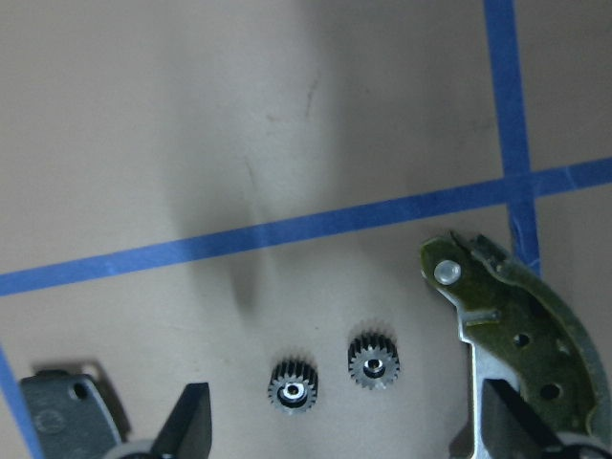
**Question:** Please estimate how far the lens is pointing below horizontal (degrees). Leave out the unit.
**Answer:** 74

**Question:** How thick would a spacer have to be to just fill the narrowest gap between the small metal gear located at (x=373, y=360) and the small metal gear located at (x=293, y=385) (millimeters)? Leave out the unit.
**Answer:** 14

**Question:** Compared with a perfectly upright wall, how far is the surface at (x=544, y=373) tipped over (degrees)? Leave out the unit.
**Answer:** 87

